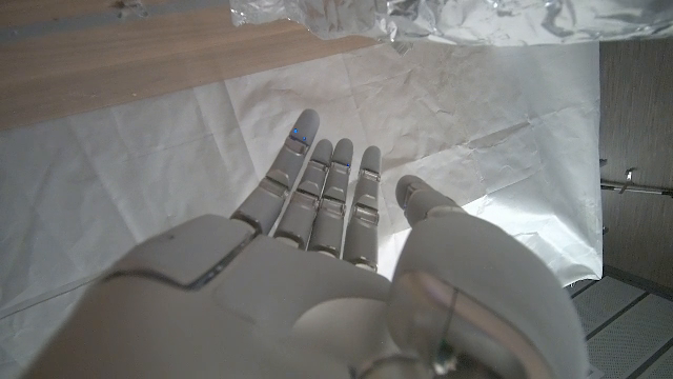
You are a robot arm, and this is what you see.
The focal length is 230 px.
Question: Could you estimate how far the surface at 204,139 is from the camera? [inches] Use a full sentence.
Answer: The distance from the camera to the surface at 204,139 is 17.2 in.

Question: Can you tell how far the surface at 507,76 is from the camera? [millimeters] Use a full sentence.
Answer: Relative to the camera, the surface at 507,76 sits at a depth of 579 mm.

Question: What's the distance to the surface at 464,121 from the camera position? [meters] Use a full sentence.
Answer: The surface at 464,121 appears at a camera distance of 0.546 m.

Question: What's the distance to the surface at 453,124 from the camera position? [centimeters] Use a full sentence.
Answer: The surface at 453,124 has a depth from the camera of 53.8 cm.

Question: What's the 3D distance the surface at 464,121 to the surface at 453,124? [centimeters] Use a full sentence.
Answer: The surface at 464,121 and the surface at 453,124 are 3.1 cm apart.

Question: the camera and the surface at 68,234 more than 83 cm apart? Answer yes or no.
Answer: no

